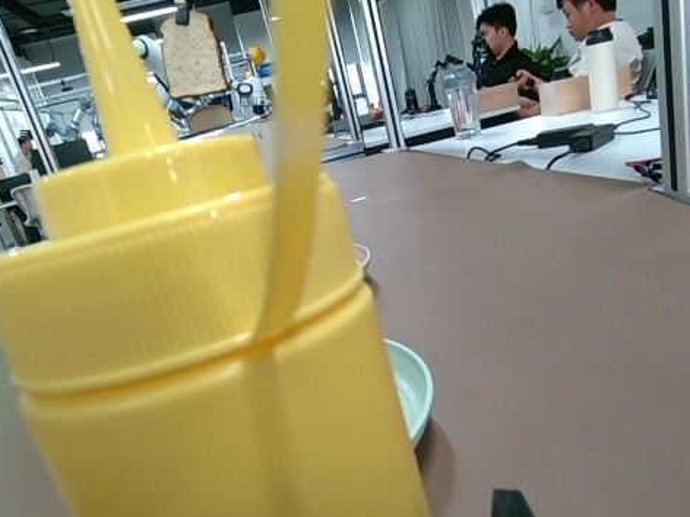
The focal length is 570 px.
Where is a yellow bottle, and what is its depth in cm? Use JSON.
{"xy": [234, 469], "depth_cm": 8.5}
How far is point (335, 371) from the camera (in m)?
0.092
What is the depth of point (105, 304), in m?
0.076
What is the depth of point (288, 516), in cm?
9.0
